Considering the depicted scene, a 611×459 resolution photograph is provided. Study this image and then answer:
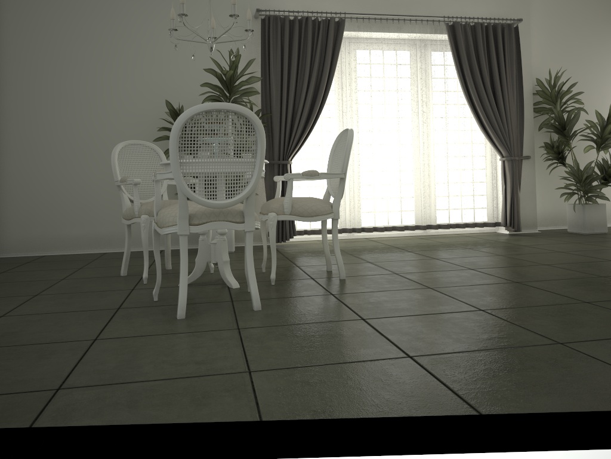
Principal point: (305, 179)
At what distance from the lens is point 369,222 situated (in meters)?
6.20

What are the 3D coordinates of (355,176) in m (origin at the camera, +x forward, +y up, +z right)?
(6.23, 0.04, 0.60)

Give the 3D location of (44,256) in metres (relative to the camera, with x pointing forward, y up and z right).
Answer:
(5.49, -0.80, -2.72)

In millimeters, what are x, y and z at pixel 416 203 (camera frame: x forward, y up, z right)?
(6418, -290, 1356)

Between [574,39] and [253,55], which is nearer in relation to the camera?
[253,55]

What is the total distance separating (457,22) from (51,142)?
485cm

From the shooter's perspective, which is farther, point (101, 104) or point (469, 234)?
point (469, 234)

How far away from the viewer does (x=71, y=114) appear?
5713 millimetres

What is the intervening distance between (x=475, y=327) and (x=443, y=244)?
337 cm

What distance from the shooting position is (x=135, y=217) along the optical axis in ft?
12.3

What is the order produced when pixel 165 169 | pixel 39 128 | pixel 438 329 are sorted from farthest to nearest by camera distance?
1. pixel 39 128
2. pixel 165 169
3. pixel 438 329

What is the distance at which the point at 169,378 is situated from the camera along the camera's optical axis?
177cm

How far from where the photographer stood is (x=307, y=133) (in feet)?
19.7

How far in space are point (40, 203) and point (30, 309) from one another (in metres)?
3.04

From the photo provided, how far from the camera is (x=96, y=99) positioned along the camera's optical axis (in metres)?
5.76

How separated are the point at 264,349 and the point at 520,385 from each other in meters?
0.93

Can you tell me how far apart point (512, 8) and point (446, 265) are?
4.15 metres

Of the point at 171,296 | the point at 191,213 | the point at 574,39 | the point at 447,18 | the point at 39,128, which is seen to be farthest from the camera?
the point at 574,39

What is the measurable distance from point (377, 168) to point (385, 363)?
4.50m

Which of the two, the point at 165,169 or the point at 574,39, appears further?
the point at 574,39

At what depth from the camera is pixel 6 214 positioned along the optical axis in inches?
219

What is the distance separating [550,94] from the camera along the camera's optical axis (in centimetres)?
664

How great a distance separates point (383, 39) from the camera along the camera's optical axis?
6377 mm
